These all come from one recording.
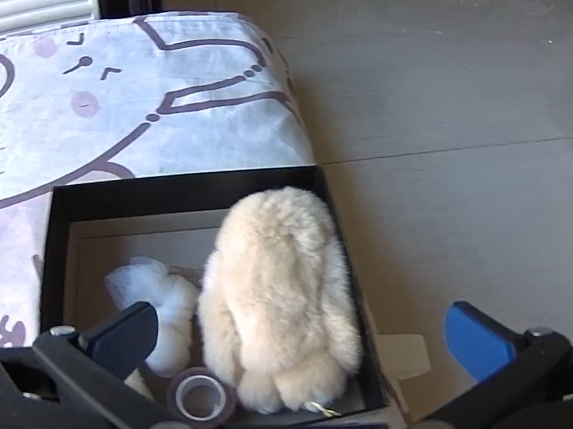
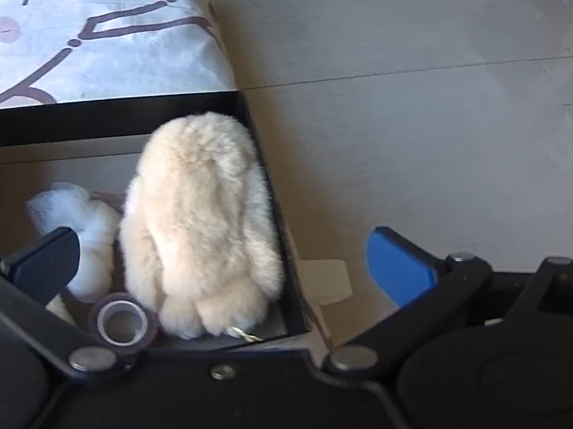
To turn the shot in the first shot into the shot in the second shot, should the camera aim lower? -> yes
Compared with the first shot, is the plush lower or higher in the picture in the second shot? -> higher
